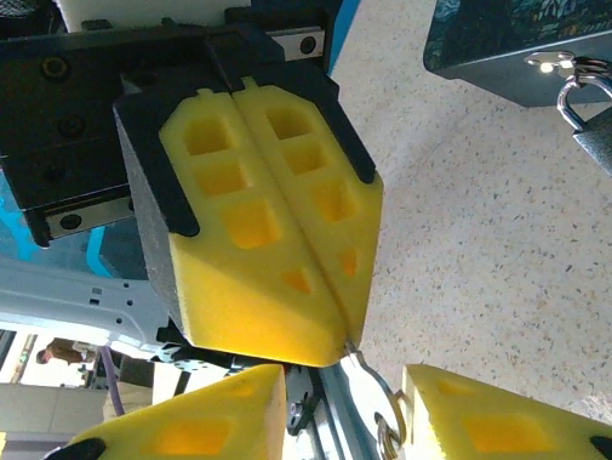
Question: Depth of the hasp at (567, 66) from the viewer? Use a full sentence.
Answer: The camera is separated from the hasp at (567, 66) by 0.191 m.

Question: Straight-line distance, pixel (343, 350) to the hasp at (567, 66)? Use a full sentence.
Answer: Measured point to point, pixel (343, 350) and the hasp at (567, 66) are 0.169 m apart.

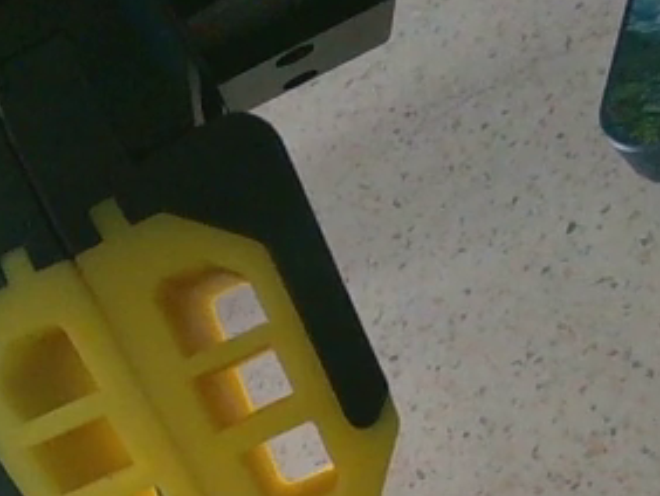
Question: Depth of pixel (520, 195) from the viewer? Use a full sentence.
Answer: The camera is separated from pixel (520, 195) by 0.327 m.

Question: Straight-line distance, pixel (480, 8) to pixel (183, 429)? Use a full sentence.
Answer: Measured point to point, pixel (480, 8) and pixel (183, 429) are 0.323 m apart.

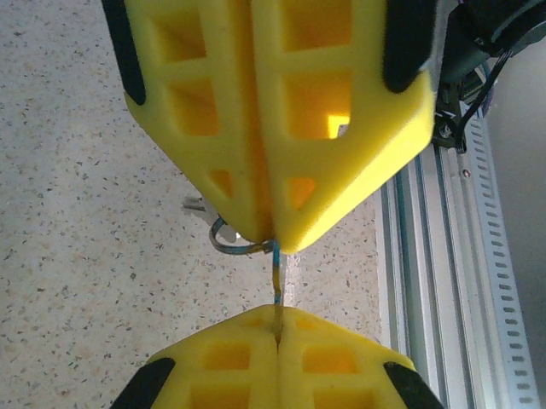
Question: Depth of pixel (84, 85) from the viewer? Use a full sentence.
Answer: The camera is separated from pixel (84, 85) by 0.229 m.

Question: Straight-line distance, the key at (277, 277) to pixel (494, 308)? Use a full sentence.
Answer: Measured point to point, the key at (277, 277) and pixel (494, 308) are 0.334 m apart.

